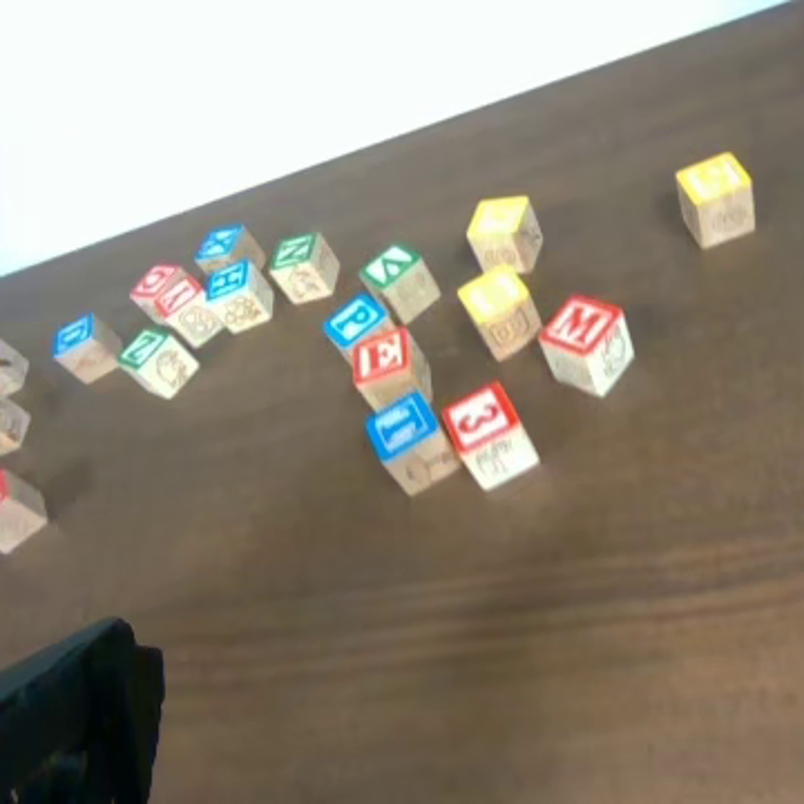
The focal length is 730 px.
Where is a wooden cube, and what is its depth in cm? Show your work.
Location: (496, 300)
Endpoints: (483, 276), (523, 345)
Apparent span = √((523 − 483)² + (345 − 276)²) = 80 px
True span ≈ 4.2 cm
Distance = focal length × true span / apparent span = 730 × 4.2 / 80 = 38.3 cm
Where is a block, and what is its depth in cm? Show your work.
Location: (715, 182)
Endpoints: (702, 161), (732, 238)
Apparent span = √((732 − 702)² + (238 − 161)²) = 83 px
True span ≈ 4.3 cm
Distance = focal length × true span / apparent span = 730 × 4.3 / 83 = 37.8 cm
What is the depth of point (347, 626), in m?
0.316
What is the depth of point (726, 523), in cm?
28.7
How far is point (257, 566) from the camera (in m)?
0.352
